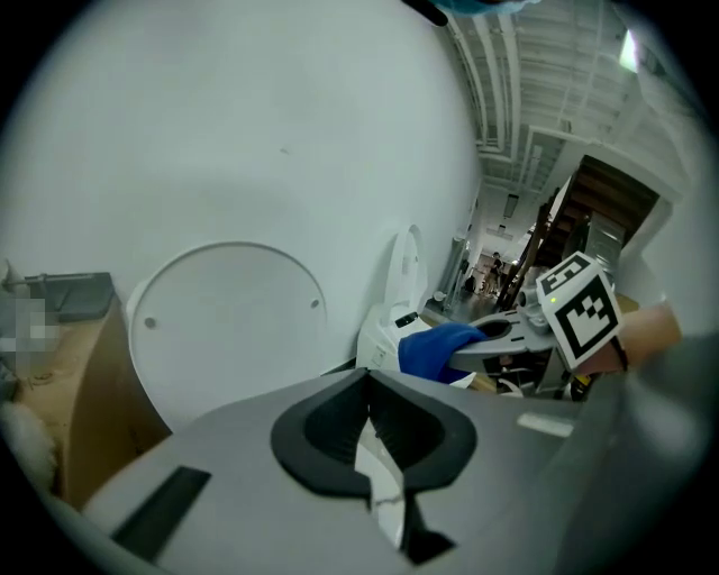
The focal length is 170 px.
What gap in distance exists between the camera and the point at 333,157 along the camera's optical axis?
0.48m

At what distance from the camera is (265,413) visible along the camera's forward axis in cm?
5.1

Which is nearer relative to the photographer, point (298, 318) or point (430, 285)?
point (298, 318)

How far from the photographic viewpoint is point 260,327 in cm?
26.6

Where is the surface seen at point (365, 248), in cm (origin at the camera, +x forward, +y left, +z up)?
(78.8, -1.6, 17.7)

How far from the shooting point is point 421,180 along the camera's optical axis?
3.073 ft

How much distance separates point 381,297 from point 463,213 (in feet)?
6.04

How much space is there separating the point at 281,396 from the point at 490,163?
146.88 inches

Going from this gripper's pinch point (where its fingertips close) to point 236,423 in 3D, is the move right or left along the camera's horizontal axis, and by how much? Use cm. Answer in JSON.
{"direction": "left", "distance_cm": 5.5}

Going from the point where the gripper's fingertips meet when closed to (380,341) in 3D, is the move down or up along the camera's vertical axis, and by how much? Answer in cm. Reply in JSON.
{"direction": "down", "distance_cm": 23.2}

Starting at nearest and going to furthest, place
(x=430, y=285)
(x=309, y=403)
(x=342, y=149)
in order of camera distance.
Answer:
(x=309, y=403), (x=342, y=149), (x=430, y=285)

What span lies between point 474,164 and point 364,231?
7.513 feet

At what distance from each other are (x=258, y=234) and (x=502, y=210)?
476.8 cm

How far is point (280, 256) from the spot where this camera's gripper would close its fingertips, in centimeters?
23.1

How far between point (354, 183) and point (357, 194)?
4.7 cm

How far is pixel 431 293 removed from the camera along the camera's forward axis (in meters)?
2.07

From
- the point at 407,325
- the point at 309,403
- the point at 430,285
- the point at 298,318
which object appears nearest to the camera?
the point at 309,403

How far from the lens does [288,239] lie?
0.49m

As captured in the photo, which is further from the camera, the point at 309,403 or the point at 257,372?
the point at 257,372

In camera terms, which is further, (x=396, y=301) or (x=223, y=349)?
(x=396, y=301)

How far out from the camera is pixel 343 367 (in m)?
1.04

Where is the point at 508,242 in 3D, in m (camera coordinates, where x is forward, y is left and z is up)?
(3.710, -3.980, 1.209)

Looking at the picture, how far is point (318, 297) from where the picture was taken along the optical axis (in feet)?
1.14

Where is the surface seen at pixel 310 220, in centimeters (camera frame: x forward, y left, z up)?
(52.7, 17.1, 21.7)

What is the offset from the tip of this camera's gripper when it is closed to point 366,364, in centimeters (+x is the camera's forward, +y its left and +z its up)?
(80.7, -1.8, -39.4)

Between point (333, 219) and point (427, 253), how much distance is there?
1077mm

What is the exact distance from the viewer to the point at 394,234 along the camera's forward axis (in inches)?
36.52
